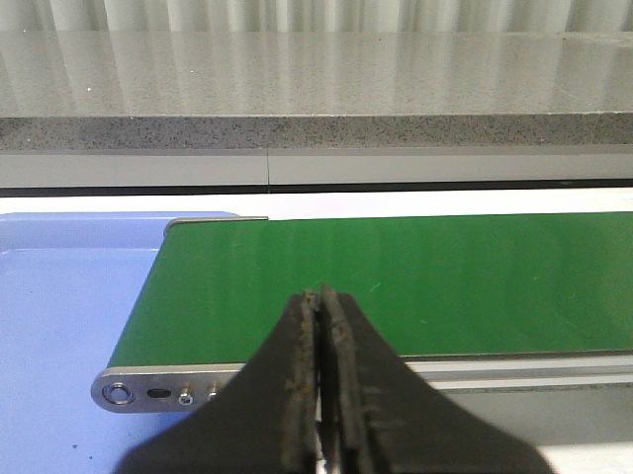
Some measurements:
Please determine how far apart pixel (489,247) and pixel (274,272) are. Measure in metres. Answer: 0.150 metres or so.
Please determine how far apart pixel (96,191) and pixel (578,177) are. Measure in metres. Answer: 0.566 metres or so.
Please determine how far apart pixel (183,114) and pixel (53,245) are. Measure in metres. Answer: 0.183 metres or so.
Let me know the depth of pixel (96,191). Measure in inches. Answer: The camera is 22.0 inches from pixel (96,191).
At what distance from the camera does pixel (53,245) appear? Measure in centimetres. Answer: That's 45.2 centimetres.
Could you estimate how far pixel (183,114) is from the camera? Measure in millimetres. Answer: Its depth is about 522 millimetres.
